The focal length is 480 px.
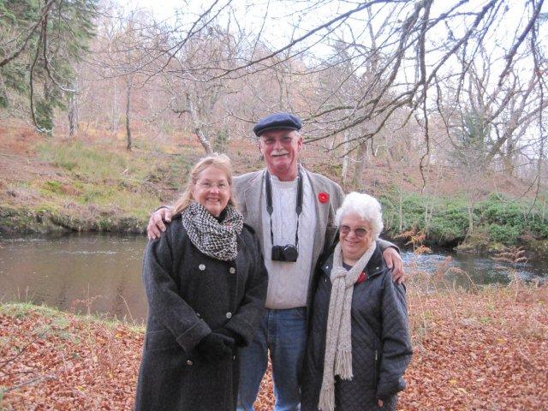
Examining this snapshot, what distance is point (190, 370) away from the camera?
92.0 inches

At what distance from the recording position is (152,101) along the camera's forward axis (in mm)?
32438

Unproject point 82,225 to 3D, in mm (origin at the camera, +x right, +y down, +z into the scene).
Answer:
(-7644, 804, 19000)

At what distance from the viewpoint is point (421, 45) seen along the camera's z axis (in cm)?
337

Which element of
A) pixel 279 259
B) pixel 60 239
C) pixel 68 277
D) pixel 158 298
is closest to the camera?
pixel 158 298

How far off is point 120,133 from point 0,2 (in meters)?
27.7

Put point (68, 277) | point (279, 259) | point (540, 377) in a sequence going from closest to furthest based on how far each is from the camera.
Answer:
point (279, 259) → point (540, 377) → point (68, 277)

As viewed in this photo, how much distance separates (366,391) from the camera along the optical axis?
2406 mm

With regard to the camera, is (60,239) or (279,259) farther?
(60,239)

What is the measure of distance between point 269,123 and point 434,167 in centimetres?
2121

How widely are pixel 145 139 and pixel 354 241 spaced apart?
100 feet

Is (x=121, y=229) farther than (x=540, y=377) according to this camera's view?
Yes

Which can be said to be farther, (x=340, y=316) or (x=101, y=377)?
(x=101, y=377)

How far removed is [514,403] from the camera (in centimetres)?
426

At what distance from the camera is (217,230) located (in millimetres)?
2318

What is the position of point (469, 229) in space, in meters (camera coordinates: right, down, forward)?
(9.00, 1.08, 21.88)

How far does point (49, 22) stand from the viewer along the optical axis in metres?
4.08

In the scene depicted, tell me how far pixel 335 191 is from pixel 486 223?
21407 mm

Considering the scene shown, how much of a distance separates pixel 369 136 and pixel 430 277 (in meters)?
5.17

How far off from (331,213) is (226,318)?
0.98 meters

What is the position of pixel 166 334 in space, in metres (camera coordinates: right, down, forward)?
(-0.52, 0.62, 2.31)

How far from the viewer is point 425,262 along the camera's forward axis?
16109mm

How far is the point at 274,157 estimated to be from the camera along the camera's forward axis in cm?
276
